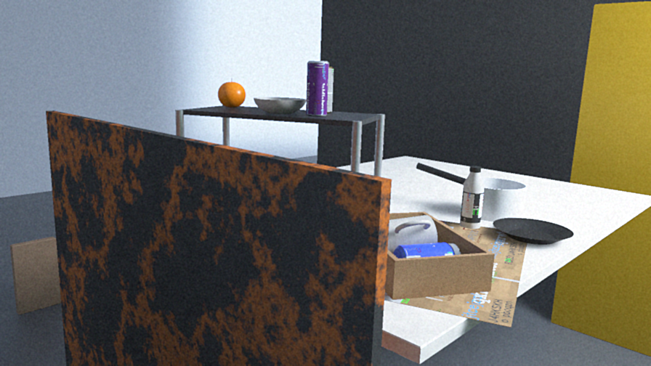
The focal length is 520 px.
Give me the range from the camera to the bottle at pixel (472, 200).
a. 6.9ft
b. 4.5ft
b.

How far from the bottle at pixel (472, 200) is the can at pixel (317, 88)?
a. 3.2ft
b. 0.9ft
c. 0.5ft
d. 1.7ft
d.

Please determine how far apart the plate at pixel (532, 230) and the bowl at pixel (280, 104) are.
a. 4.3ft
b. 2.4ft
b.

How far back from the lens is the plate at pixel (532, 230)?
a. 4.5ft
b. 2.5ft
a.

